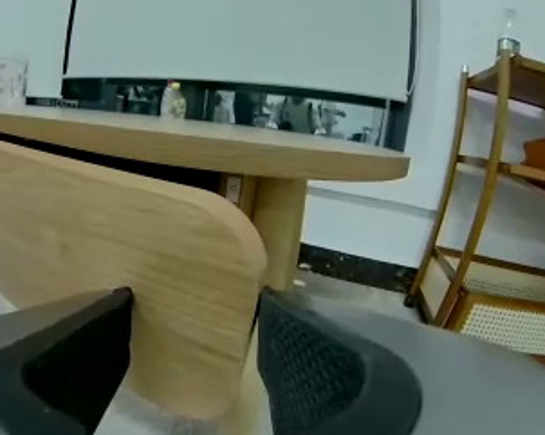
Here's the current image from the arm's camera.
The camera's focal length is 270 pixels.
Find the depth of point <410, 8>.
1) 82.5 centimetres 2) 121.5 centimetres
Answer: 1
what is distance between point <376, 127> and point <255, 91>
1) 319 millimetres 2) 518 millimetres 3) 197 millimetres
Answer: 2
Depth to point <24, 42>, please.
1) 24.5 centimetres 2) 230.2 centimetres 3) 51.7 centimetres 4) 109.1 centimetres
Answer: 4
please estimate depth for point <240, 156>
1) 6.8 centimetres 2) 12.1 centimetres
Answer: 2
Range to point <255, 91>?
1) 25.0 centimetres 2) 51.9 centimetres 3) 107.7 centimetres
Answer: 3
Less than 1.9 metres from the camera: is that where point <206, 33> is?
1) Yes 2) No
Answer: 1
